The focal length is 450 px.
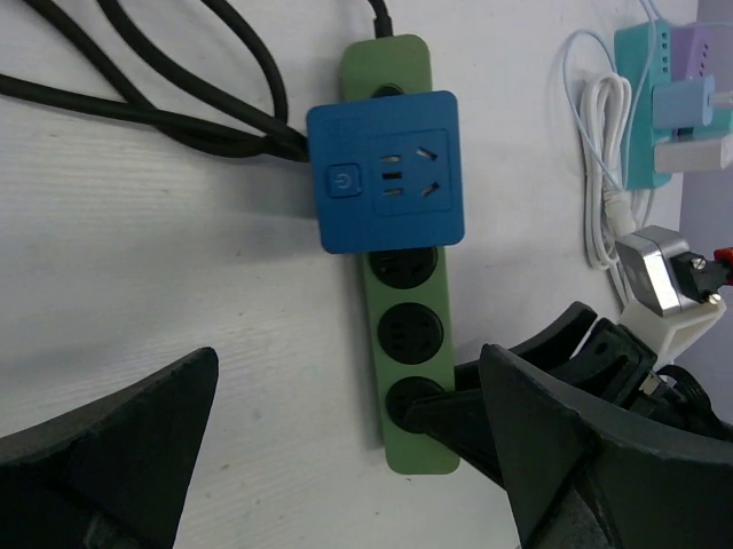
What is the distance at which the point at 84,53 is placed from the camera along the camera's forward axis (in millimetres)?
173

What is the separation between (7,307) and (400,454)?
8.31 inches

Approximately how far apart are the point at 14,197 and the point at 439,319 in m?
0.20

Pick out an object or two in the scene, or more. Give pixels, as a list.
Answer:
- coiled white cable (601,172)

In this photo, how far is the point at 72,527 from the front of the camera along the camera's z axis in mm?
74

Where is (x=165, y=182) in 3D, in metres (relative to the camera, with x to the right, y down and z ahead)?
(-0.093, -0.043, 0.198)

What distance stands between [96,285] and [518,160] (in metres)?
0.30

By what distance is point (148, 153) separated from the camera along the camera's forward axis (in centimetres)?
19.3

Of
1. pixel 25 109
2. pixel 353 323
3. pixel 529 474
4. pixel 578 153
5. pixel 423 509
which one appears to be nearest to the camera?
pixel 529 474

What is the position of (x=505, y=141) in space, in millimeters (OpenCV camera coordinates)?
(100, -105, 339)

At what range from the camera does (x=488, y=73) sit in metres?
0.32

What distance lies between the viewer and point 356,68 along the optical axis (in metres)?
0.22

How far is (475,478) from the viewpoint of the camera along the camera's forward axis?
36.7cm

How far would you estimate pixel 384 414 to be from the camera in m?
0.27

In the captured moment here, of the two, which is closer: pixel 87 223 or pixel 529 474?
pixel 529 474

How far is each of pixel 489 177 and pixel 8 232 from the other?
285mm

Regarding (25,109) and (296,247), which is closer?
(25,109)

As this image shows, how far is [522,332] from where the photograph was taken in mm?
383
